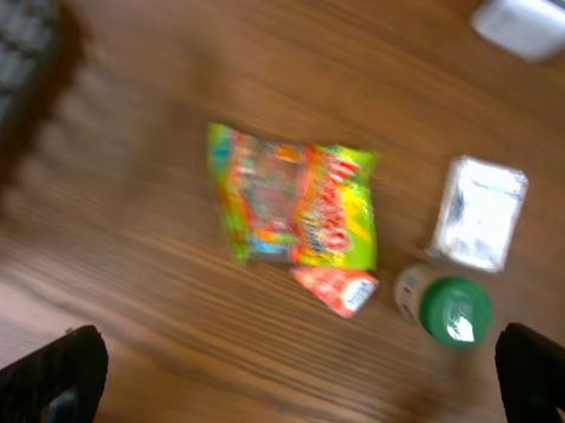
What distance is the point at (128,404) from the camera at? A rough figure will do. 41 cm.
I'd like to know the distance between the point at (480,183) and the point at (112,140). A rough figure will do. 39 cm.
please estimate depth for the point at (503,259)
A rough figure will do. 44 cm.
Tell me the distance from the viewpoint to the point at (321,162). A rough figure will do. 38 cm.
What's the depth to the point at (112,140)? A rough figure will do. 39 cm.
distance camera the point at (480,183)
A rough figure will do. 41 cm.
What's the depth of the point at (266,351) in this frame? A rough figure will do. 42 cm.
